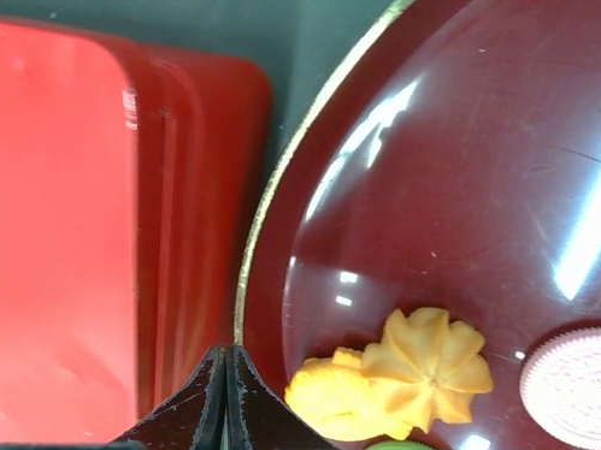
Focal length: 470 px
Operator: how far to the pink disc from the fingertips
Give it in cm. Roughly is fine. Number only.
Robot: 11
